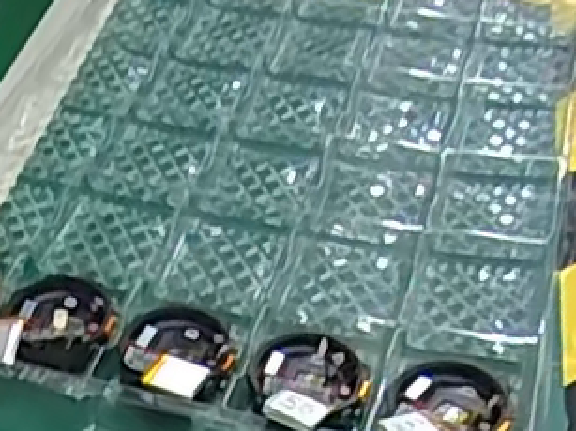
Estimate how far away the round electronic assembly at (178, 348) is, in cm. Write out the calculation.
Edge pixels: (119, 358), (238, 358)
True size ~ 5.1 cm
Size in pixels = 238 - 119 = 119 px
Focal length ~ 1080 px
Depth = focal length * true size / size in pixels = 1080 * 5.1 / 119 = 46.3 cm
